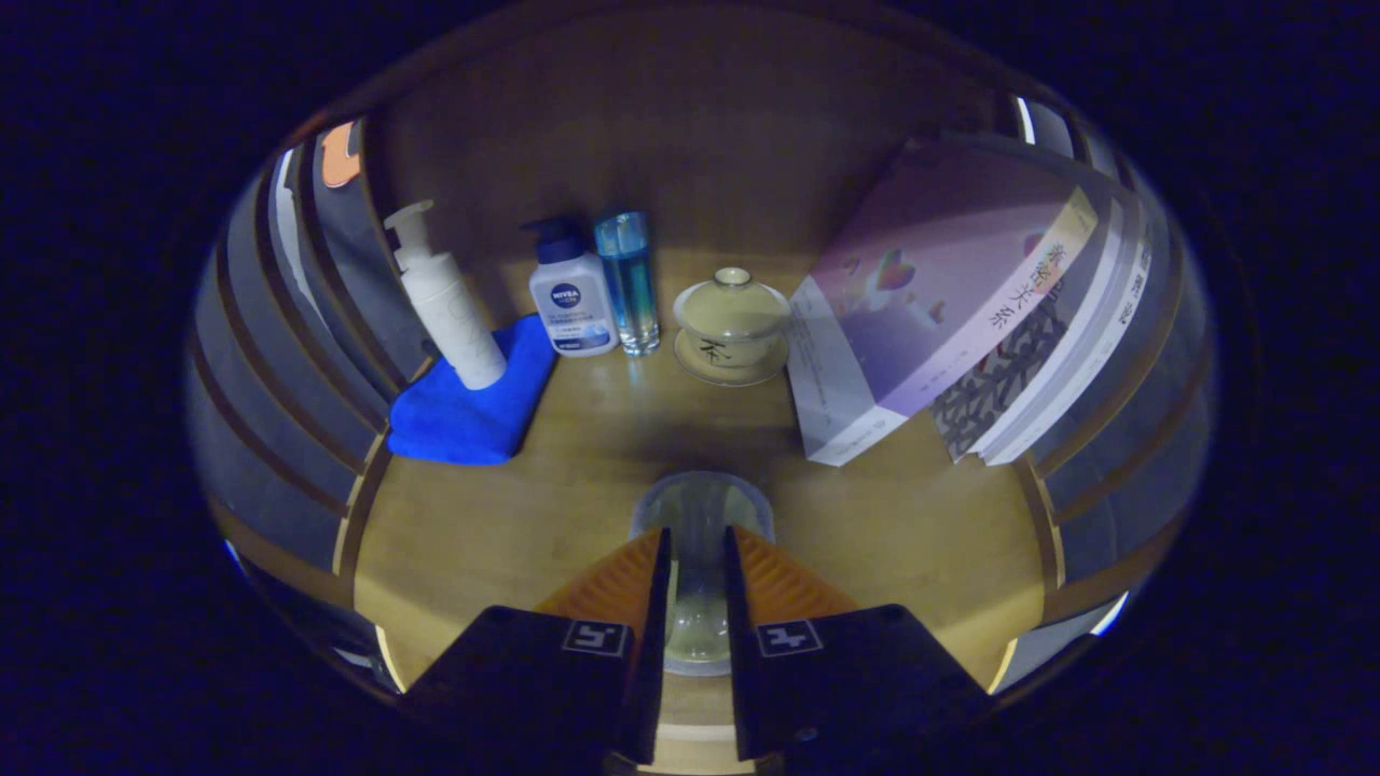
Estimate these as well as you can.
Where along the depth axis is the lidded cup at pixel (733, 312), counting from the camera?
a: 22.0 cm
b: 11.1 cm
a
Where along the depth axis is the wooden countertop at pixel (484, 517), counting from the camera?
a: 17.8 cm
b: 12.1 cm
a
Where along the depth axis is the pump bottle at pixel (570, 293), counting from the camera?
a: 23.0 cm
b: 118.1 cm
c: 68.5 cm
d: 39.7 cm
a
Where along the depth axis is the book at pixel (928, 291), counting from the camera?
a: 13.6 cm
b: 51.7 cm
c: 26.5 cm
a
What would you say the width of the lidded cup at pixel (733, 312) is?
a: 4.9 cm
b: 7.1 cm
b
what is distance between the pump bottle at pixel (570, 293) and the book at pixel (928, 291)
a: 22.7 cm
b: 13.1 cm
a
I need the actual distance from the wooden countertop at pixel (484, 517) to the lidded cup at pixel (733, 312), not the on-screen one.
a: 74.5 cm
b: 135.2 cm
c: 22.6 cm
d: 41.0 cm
c
